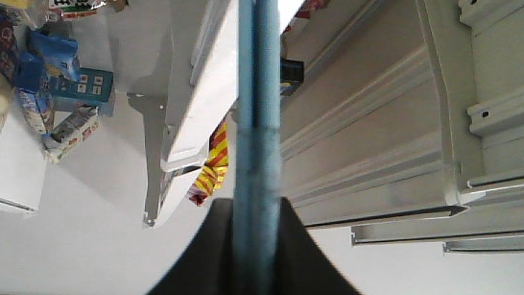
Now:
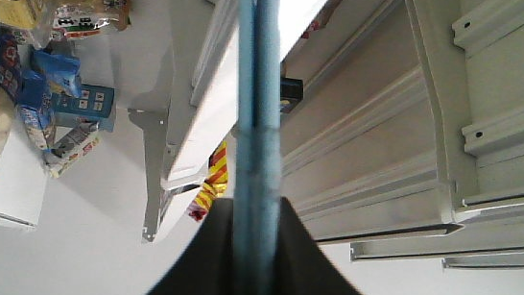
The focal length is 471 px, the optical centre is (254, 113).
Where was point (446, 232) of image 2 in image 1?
[450, 214]
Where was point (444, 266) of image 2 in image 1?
[445, 250]
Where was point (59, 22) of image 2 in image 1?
[56, 2]
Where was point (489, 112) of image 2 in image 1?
[496, 92]
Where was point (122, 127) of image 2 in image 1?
[121, 112]
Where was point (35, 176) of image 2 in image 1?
[34, 161]
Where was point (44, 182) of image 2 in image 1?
[44, 167]
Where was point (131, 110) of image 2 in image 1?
[131, 94]
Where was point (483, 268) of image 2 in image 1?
[484, 252]
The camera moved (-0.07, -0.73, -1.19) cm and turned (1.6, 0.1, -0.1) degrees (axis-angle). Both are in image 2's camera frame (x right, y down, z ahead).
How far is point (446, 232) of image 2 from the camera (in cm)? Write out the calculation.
In image 1: (450, 214)
Lens distortion: small
With the camera's turn undone = (450, 214) rotated by (-1.6, -0.1, 0.1) degrees = (450, 228)
Parallax in x = 450 - 446 = 4 px, too small to triangulate
Estimated depth ≈ 50.3 cm
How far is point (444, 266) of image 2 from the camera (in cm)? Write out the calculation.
In image 1: (445, 250)
Lens distortion: small
With the camera's turn undone = (445, 250) rotated by (-1.6, -0.1, 0.1) degrees = (445, 265)
Parallax in x = 445 - 444 = 1 px, too small to triangulate
Estimated depth ≈ 143.1 cm
